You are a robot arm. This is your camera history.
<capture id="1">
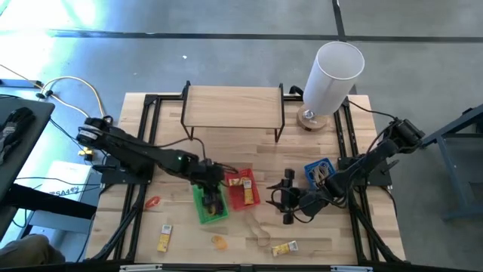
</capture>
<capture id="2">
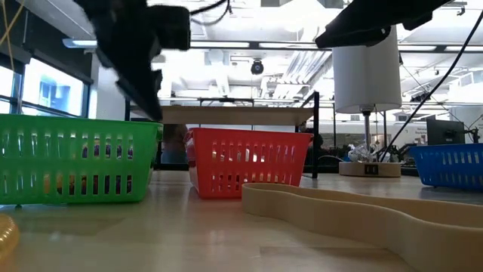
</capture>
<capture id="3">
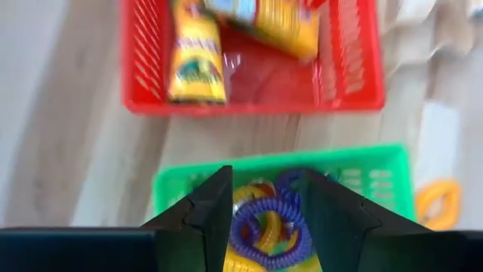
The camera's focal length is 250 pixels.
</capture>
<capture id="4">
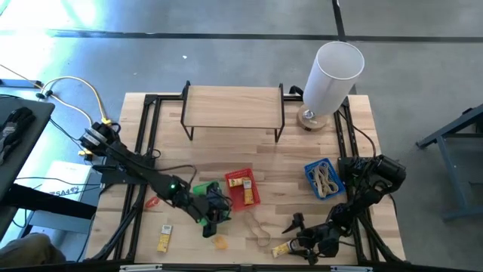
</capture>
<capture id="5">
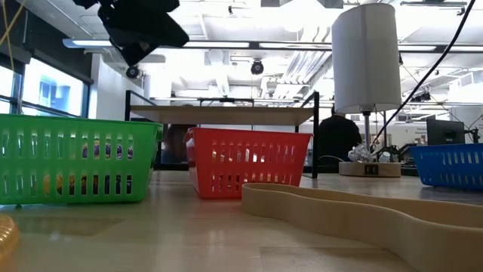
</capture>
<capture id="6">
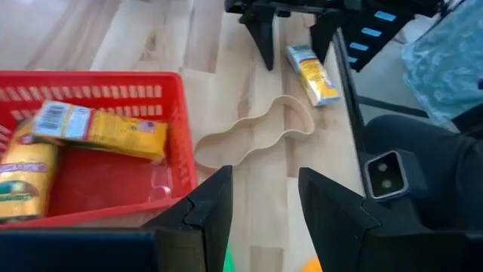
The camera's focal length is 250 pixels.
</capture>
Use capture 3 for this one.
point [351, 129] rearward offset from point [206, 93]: 6.9 centimeters.
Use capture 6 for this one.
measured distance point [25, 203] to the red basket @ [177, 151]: 10.2 centimeters.
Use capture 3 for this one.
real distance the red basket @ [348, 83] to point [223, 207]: 13.8 centimeters.
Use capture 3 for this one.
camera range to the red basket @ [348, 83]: 17.4 centimeters.
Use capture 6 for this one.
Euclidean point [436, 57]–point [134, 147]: 220.1 centimeters.
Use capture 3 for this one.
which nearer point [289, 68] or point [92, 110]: Point [92, 110].
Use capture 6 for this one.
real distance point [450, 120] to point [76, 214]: 221.0 centimeters.
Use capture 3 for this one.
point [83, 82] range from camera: 16.5 centimeters.
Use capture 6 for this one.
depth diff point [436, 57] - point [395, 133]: 102.8 centimeters.
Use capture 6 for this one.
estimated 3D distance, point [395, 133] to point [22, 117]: 80.0 centimeters.
